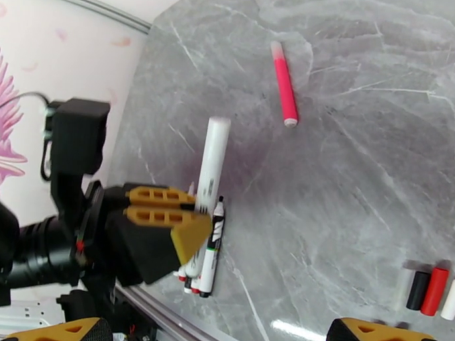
Sweeping your gaze down the frame from its upper edge, which would you notice first, the pink pen at (285, 84) or the white pen at (211, 161)? The pink pen
Suppose the white pen at (211, 161) is dragged straight away from the pink pen at (285, 84). Which way does it move in the camera's view, left or right? Left
If a robot mixed up left and right and fetched what it thought was the right one of the white pen at (211, 161) and the pink pen at (285, 84) in this image, which would it bring, the pink pen at (285, 84) or the white pen at (211, 161)? The white pen
